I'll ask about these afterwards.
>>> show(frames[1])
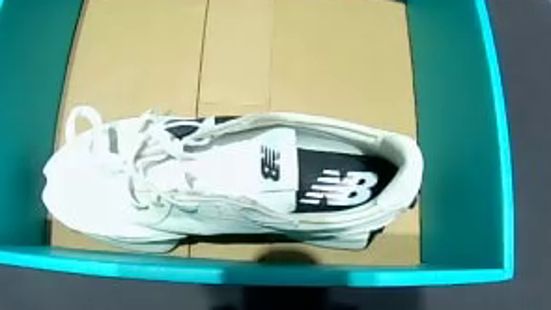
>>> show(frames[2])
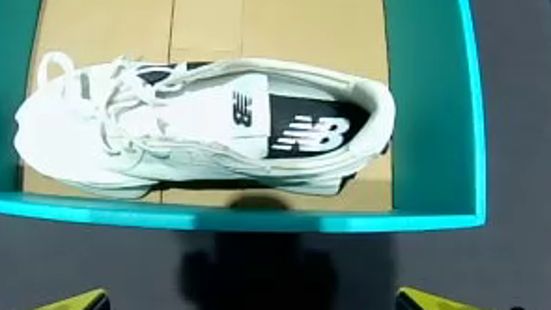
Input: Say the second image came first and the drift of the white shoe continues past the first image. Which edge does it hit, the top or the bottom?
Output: the bottom
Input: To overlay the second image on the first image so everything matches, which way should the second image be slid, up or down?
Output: down
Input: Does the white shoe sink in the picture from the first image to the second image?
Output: no
